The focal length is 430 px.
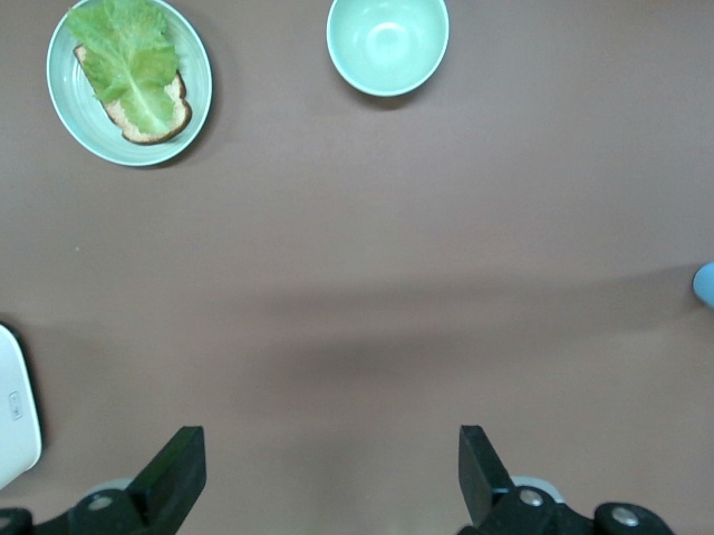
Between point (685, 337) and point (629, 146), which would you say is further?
point (685, 337)

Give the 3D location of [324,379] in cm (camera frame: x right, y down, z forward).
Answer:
(-5.1, 15.1, 60.9)

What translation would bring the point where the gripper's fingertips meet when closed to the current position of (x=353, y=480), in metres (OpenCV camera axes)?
(-0.001, 0.247, 0.474)

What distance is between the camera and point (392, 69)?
0.519 meters

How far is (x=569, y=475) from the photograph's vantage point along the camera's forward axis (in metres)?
0.629

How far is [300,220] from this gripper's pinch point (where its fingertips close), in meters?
0.430

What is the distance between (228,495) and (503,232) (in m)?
0.556

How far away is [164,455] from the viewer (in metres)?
0.127

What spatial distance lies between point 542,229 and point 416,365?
0.814 feet

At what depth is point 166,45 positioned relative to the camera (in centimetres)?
50.1

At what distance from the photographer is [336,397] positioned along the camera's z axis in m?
0.614

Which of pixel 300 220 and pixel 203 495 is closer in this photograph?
pixel 300 220

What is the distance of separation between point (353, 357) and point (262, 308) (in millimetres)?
142

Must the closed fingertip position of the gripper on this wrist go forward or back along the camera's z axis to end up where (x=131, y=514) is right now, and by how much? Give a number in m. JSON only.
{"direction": "back", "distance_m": 0.065}

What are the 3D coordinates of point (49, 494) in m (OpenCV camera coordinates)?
(-0.474, 0.339, 0.655)

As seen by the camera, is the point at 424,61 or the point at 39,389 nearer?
the point at 424,61

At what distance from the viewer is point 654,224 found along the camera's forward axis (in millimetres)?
559

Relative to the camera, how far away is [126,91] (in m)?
0.511

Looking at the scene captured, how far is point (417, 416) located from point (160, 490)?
0.537 metres

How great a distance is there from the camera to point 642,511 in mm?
95

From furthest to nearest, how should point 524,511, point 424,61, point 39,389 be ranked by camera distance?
point 39,389, point 424,61, point 524,511

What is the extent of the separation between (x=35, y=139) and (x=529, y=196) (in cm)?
64.5

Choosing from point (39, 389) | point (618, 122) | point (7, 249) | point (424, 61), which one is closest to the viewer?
point (424, 61)

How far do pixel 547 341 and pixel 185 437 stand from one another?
55.2 centimetres

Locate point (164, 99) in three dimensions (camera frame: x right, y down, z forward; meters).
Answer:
(-0.237, -0.209, 0.519)

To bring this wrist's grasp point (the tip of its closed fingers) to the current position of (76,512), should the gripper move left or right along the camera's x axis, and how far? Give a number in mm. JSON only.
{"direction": "left", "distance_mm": 56}

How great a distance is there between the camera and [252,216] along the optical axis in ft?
1.868
